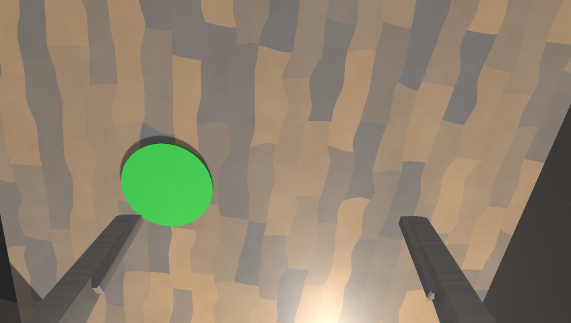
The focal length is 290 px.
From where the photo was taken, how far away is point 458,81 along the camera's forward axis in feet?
0.860

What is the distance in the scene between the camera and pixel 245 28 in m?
0.244

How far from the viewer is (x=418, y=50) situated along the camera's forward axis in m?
0.253

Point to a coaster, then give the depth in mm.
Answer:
(167,184), 282 mm

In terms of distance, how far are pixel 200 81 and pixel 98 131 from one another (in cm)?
10.8

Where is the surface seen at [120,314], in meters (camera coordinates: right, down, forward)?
(-0.192, 0.178, 0.337)

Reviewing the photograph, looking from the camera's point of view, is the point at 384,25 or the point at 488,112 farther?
the point at 488,112

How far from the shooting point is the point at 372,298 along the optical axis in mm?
339

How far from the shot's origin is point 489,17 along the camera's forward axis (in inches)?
9.67

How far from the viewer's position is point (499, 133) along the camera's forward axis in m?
0.279

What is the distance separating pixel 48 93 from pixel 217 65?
0.498 ft

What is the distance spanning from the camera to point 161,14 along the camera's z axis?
0.783ft

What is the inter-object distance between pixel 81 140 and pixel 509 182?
1.384 feet

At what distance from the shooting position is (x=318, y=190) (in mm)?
293

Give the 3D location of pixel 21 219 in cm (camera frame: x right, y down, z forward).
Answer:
(-26.8, 5.9, 29.5)

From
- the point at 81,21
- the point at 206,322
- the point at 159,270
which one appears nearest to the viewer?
the point at 81,21

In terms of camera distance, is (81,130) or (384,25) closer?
(384,25)

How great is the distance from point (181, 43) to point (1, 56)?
0.501ft
